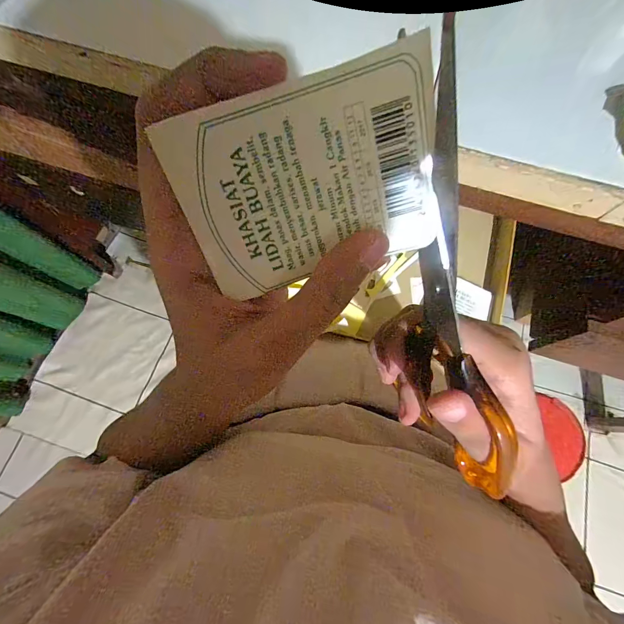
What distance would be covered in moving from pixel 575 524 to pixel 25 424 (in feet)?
5.001

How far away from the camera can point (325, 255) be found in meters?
0.114

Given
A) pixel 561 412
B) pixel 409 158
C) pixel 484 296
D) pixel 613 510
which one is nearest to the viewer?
pixel 409 158

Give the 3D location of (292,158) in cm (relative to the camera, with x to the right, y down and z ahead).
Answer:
(-0.6, -4.7, 9.8)

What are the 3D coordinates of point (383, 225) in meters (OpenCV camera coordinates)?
(0.024, -0.029, 0.109)

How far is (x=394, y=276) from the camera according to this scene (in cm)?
37.9

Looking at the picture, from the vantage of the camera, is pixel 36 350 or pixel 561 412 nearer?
pixel 561 412

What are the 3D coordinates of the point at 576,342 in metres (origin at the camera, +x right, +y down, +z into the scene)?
(0.794, 0.090, 0.960)

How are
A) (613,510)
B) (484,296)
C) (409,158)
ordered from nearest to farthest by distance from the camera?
(409,158) → (484,296) → (613,510)

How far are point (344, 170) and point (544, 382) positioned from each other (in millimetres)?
1221

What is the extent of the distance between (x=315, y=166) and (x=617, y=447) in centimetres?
125.2

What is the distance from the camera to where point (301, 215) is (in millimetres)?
107

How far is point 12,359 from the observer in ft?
2.784

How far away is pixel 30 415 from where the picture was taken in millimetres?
909

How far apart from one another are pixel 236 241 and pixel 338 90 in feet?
0.173

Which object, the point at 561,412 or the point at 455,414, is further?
the point at 561,412

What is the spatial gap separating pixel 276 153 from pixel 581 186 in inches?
10.42

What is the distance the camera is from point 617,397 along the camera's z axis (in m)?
0.858

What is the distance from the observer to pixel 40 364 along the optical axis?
0.914 meters

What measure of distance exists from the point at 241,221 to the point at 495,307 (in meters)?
0.355

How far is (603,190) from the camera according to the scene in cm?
24.1

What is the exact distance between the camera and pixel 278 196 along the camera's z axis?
4.04 inches

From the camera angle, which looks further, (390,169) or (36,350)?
(36,350)
